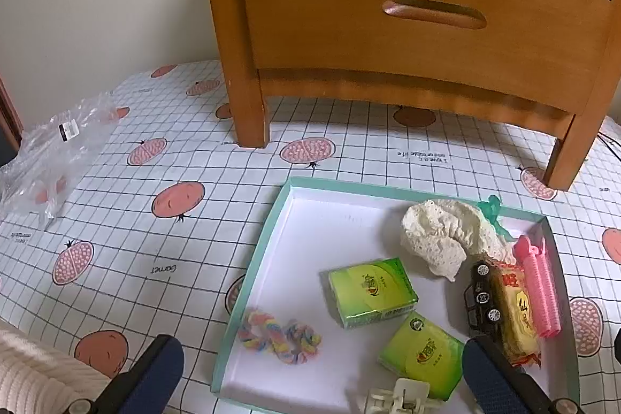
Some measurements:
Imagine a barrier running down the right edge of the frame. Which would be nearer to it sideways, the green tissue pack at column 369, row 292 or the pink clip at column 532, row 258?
the pink clip

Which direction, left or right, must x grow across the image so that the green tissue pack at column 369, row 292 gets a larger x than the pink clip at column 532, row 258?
left

